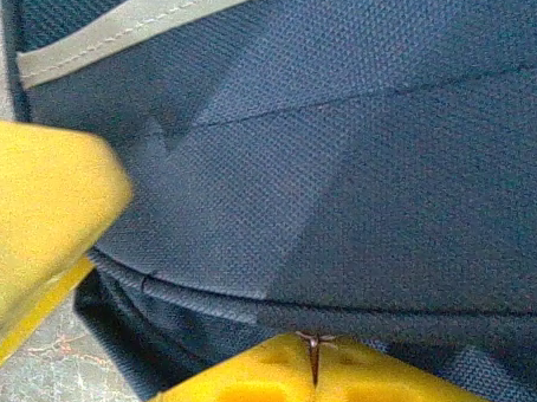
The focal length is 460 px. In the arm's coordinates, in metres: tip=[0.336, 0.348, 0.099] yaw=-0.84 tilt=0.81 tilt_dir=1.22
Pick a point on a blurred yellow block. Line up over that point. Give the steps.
Blurred yellow block: pixel (19, 224)
Spot straight below the gripper: (419, 332)
Error right in the image ≈ -0.028 m
Error up in the image ≈ 0.023 m
Image right, in the arm's axes = (cos(yaw), sin(yaw)) = (cos(-0.84), sin(-0.84)) = (0.667, -0.745)
Image up, in the arm's axes = (-sin(yaw), cos(yaw)) = (0.745, 0.667)
Move = error right · image right + error up · image up = -0.028 · (0.667, -0.745) + 0.023 · (0.745, 0.667) = (-0.002, 0.036) m
Target = tip + move = (0.336, 0.348) + (-0.002, 0.036) = (0.334, 0.384) m
Distance to move = √((-0.002)² + 0.036²) = 0.036 m
Lined up to begin with (within 0.02 m)? 0.036 ≥ 0.02, so no
